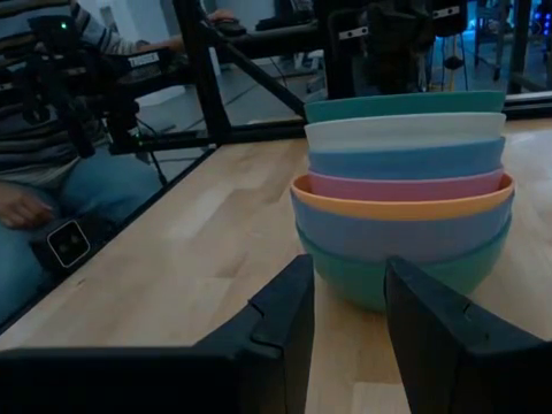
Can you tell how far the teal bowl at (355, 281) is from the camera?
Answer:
Roughly 25.2cm from the viewpoint.
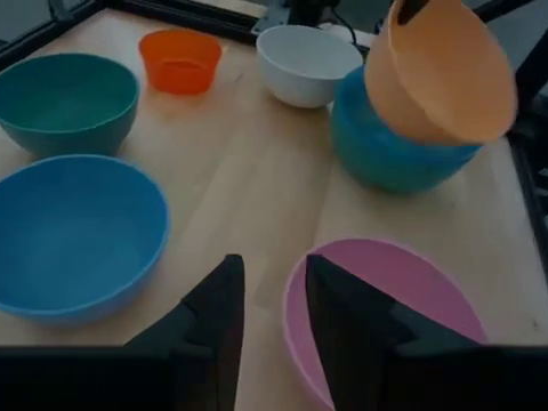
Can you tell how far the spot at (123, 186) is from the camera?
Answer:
Roughly 32.3cm from the viewpoint.
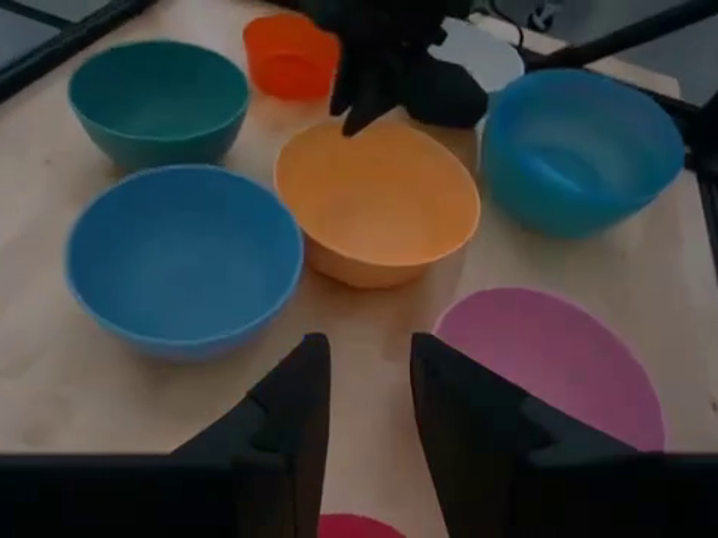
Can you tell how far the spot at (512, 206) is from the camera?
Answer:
Roughly 47.7cm from the viewpoint.
